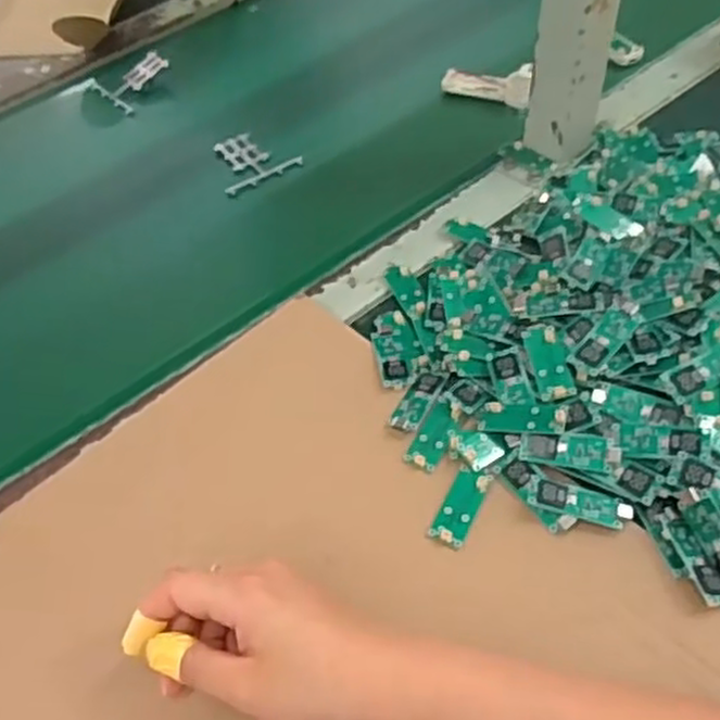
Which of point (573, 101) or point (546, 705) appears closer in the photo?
point (546, 705)

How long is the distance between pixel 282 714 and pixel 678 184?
16.95 inches

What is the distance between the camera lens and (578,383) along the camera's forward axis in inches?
17.94

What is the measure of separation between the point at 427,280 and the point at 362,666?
27.9 centimetres

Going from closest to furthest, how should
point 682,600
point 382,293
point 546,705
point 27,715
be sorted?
point 546,705, point 27,715, point 682,600, point 382,293

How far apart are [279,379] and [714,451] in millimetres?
247

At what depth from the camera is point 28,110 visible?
0.723 metres

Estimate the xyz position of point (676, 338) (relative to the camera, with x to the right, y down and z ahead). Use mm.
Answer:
(178, -12, 462)

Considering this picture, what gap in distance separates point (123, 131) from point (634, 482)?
0.542m

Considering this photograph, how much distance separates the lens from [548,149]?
618 millimetres

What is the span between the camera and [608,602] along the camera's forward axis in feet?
1.304

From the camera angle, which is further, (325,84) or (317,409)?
(325,84)

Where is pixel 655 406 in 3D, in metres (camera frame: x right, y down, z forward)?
(0.162, 0.026, 0.446)

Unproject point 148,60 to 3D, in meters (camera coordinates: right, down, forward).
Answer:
(-0.198, -0.280, 0.735)

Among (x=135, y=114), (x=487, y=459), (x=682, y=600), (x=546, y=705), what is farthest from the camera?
(x=135, y=114)

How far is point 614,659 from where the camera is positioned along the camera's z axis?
14.97 inches

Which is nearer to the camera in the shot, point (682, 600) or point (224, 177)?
point (682, 600)

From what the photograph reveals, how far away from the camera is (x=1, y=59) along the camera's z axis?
788 millimetres

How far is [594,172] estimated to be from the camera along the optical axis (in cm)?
59.4

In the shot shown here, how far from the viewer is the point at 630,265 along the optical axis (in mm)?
506

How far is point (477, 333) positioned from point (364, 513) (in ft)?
0.444

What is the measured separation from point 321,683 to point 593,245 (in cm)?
33.4

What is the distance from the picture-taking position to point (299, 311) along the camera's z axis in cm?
53.1
